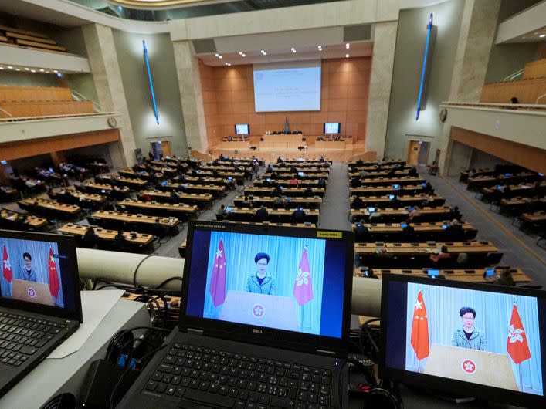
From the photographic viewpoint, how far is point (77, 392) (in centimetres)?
95

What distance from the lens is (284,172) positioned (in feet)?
46.7

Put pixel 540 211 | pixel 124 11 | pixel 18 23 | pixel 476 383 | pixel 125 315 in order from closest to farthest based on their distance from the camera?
pixel 476 383 < pixel 125 315 < pixel 540 211 < pixel 18 23 < pixel 124 11

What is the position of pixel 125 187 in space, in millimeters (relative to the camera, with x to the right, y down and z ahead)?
(-6650, -751, 12264)

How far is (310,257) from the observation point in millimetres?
1091

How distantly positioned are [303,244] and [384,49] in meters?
18.2

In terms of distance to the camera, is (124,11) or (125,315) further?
(124,11)

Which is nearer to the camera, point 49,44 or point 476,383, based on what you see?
point 476,383

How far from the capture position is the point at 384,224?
809 cm

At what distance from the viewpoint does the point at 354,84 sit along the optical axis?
65.9 ft

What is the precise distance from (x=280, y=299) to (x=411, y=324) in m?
0.48

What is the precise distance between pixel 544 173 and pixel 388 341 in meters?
9.43

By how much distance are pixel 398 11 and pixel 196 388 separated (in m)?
19.2

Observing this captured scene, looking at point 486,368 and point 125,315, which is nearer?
point 486,368

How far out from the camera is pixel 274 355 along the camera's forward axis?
102 centimetres

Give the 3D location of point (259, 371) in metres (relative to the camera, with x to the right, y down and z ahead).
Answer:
(-0.05, 0.59, 0.97)

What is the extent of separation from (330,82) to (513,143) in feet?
45.8

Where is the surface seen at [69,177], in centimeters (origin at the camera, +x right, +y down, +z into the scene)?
(-1167, -153, 1555)

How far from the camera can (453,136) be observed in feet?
44.3

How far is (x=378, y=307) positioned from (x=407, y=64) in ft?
60.8

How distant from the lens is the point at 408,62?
52.4ft

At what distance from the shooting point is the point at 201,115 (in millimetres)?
19458

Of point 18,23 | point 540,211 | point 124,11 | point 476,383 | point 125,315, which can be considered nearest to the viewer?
point 476,383
